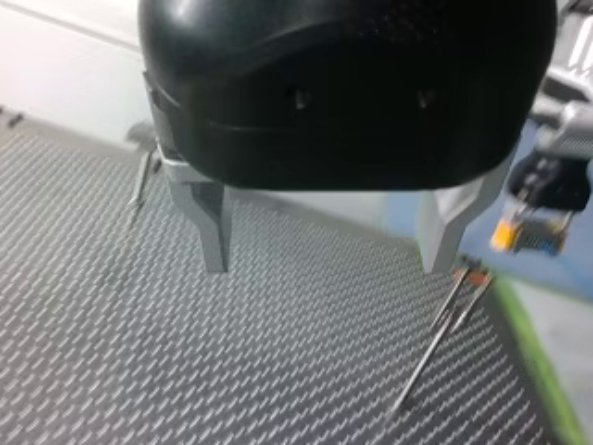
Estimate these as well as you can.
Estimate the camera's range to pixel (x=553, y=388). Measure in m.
0.712 m.
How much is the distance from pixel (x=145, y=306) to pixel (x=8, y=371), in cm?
15.2 cm.
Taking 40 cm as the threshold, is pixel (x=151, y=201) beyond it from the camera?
Yes.
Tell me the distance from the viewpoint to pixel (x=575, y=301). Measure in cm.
97.9 cm.
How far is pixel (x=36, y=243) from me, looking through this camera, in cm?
60.2 cm.
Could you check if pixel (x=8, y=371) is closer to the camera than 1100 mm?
Yes.
